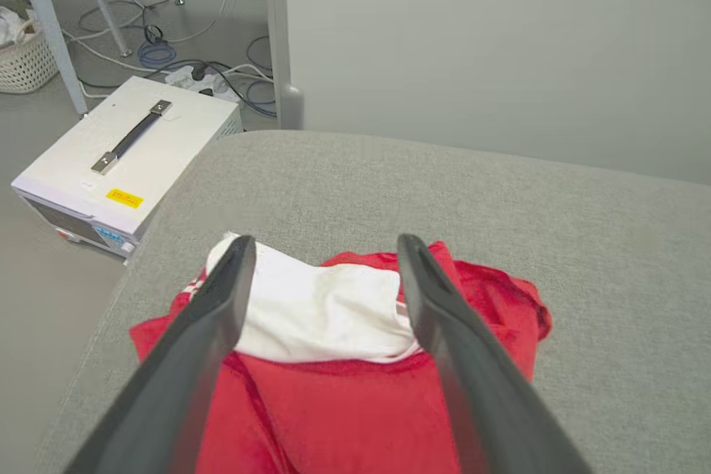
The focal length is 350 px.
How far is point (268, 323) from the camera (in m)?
0.18
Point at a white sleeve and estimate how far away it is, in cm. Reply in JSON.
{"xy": [319, 315], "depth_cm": 18.2}
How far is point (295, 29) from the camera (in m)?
0.52
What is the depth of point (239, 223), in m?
0.31
